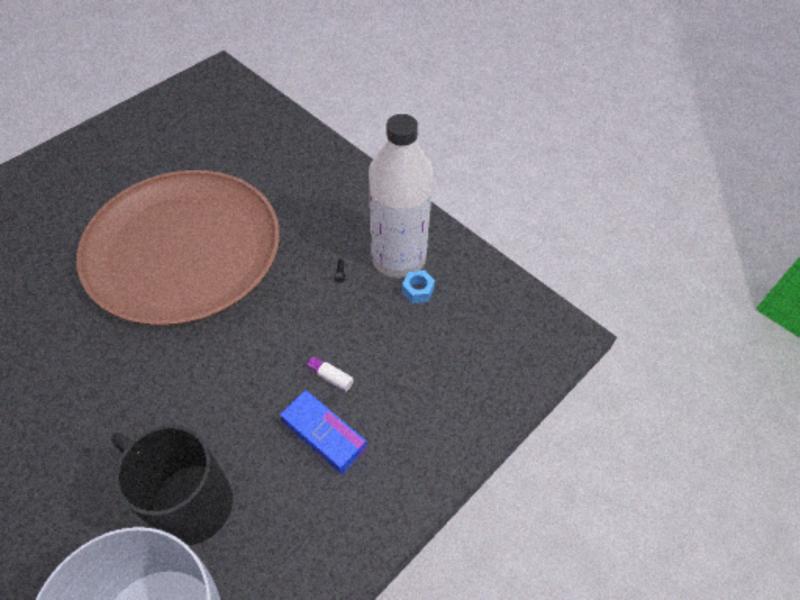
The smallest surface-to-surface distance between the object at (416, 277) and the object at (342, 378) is 11.8 centimetres.
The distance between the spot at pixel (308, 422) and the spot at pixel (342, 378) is 6.0 centimetres.
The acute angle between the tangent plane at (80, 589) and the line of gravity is 6 deg.
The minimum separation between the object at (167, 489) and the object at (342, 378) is 13.3 centimetres.
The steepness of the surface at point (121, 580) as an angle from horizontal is 77 deg.
